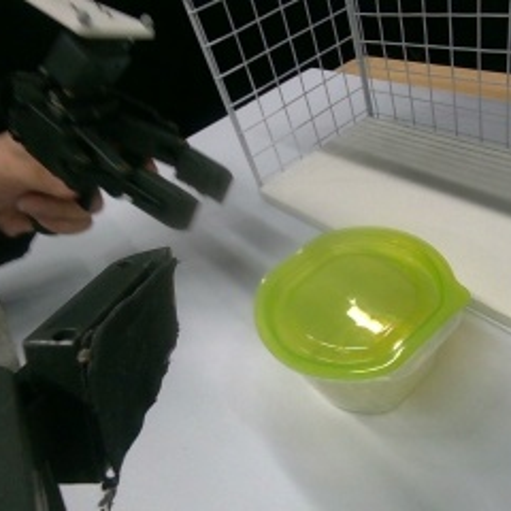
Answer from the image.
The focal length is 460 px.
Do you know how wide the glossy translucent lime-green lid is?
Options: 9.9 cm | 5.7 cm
9.9 cm
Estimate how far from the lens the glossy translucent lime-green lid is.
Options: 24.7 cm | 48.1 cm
24.7 cm
